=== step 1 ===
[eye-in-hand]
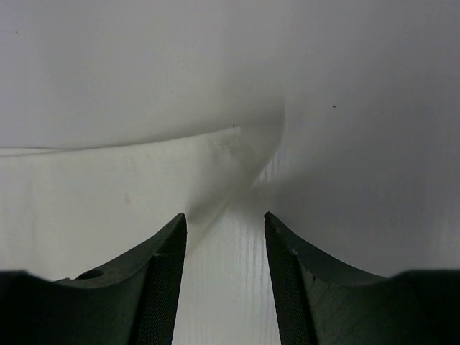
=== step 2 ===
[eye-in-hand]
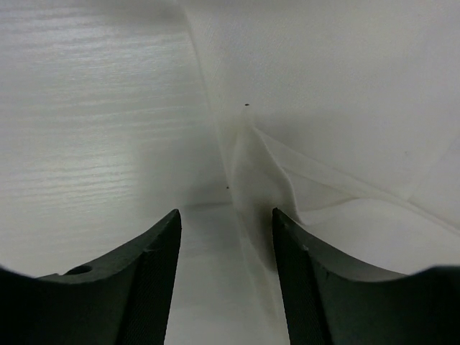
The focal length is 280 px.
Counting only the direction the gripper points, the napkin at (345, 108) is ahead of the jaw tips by 1.7 inches.
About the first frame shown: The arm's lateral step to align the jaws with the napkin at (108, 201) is 3.6 inches left.
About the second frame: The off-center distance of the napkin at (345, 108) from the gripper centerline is 2.6 inches right.
